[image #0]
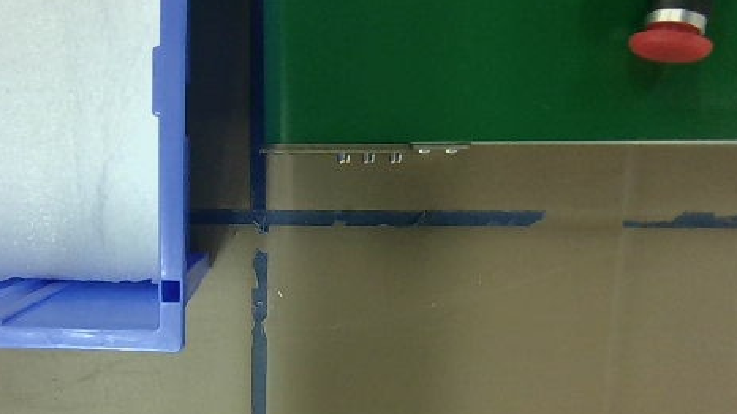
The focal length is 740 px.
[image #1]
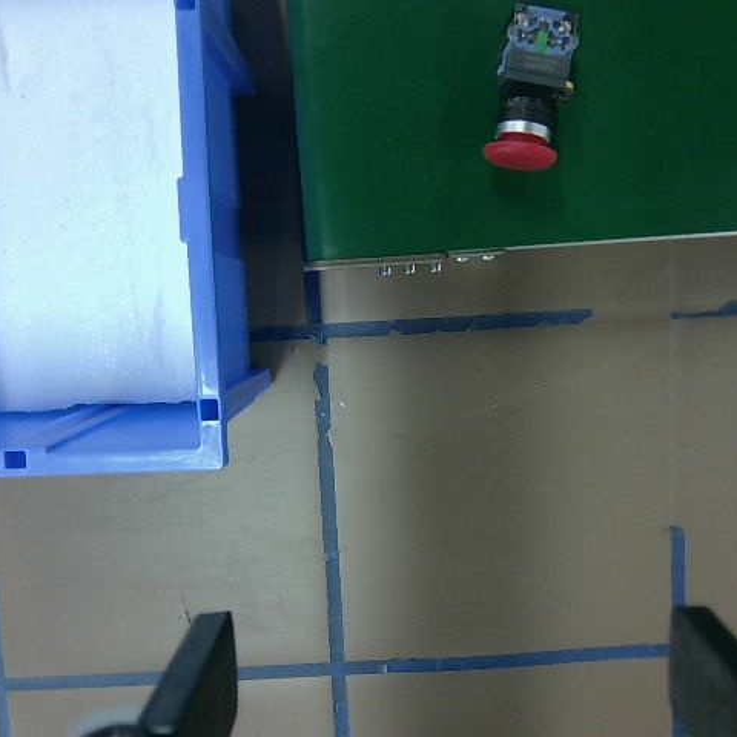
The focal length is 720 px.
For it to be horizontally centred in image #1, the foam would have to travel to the right.
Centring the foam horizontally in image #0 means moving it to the right.
